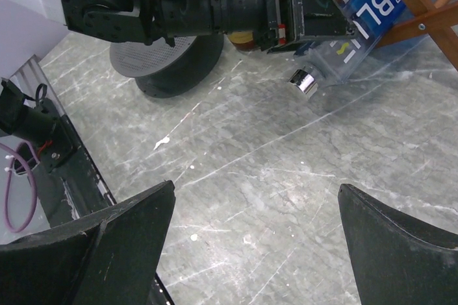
In a vertically flipped version of this photo, is the rack at (454,50) on the left or right? right
Should a hand pushing the bottle at (358,52) toward the gripper rest on its right side, camera's view? yes
If the rack at (454,50) must end up exactly halfway across the photo, which way does it travel, right or left? left
